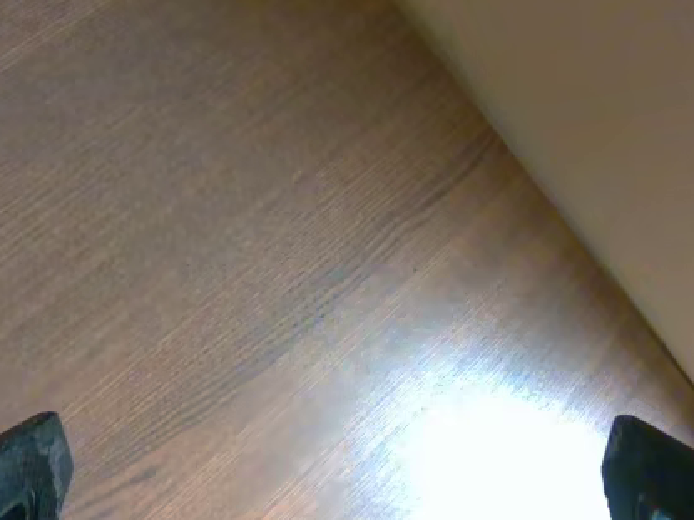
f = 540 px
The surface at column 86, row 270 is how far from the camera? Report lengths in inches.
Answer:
14.5
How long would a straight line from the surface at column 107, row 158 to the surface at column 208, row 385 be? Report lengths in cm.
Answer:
17.6
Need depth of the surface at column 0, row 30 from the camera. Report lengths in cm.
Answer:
36.6
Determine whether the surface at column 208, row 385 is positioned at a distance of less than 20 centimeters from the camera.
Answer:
no
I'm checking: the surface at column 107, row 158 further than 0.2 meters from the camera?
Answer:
yes
